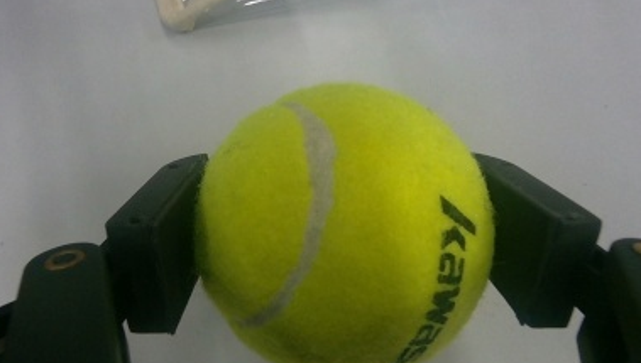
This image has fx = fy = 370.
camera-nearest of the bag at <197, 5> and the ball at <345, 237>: The ball
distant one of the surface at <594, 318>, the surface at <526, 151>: The surface at <526, 151>
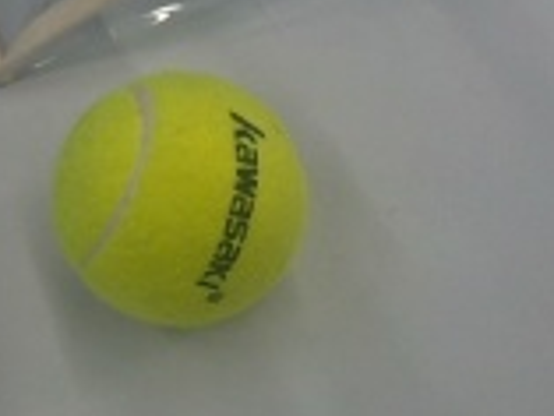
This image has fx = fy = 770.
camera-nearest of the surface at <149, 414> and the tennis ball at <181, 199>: The tennis ball at <181, 199>
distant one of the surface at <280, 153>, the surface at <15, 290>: The surface at <15, 290>
